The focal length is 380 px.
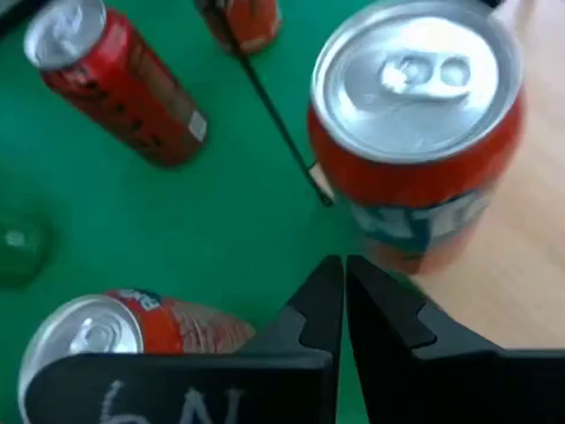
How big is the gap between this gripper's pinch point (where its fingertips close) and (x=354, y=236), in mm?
156

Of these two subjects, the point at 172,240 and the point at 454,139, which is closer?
the point at 454,139

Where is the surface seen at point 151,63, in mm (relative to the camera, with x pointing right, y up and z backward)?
(-85, 97, -255)

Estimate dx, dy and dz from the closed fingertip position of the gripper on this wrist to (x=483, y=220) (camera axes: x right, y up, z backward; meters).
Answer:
(0.087, 0.013, -0.086)

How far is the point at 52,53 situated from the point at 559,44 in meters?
0.300

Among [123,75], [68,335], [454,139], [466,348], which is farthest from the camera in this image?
[123,75]

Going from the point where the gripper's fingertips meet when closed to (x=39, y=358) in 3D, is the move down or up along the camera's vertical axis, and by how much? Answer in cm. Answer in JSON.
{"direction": "down", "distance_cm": 4.1}

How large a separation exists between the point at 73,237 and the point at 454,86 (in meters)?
0.336

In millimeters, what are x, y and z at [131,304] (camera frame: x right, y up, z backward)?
(-60, -37, -159)

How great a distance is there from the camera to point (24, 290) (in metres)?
0.337

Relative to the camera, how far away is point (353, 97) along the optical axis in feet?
0.332

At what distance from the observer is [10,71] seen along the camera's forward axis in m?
0.455

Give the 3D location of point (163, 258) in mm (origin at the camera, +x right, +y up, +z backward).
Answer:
(-92, -36, -304)

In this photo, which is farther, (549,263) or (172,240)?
(172,240)

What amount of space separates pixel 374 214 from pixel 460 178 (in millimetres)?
27

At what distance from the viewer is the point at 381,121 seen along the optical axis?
0.097 m

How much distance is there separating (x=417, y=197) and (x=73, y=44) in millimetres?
222

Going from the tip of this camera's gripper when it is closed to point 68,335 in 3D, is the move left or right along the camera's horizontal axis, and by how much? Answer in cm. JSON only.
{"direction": "left", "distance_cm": 10.5}

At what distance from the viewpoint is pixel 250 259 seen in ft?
0.921

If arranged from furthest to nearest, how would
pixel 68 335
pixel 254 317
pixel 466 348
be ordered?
1. pixel 254 317
2. pixel 68 335
3. pixel 466 348

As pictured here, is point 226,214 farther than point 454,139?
Yes

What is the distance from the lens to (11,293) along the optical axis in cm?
34.0

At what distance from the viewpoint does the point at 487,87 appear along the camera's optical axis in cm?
9.3

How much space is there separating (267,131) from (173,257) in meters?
0.124

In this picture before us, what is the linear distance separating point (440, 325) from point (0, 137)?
19.15 inches

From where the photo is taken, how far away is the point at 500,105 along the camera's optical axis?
0.090 meters

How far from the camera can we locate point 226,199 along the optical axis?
0.999 ft
